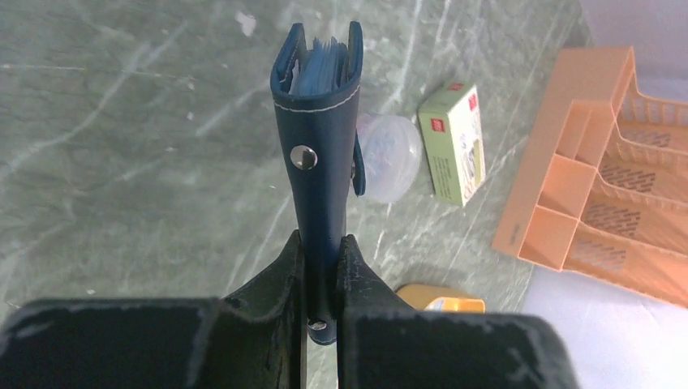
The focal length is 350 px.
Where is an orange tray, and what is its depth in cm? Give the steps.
Location: (626, 246)
Edges: (590, 275), (642, 94)
Size in pixels = sqrt((642 - 590)**2 + (275 - 94)**2) = 188 px
Physical size ~ 33.9 cm
Depth = focal length * physical size / size in pixels = 350 * 33.9 / 188 = 63.1 cm
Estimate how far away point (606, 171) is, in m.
0.665
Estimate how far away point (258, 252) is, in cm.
24.5
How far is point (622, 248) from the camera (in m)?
0.673
